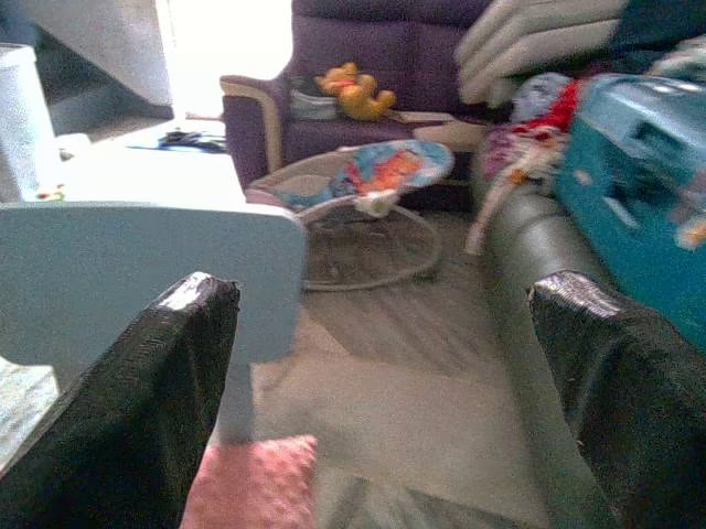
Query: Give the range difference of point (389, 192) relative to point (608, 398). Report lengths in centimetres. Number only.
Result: 118.8
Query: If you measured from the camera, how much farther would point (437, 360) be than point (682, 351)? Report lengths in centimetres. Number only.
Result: 108.1
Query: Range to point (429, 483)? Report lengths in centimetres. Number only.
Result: 88.3
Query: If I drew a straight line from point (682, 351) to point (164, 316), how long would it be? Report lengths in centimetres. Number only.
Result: 8.0
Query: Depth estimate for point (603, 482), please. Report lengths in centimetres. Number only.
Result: 8.0
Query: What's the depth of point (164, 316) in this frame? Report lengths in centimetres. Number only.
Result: 7.5
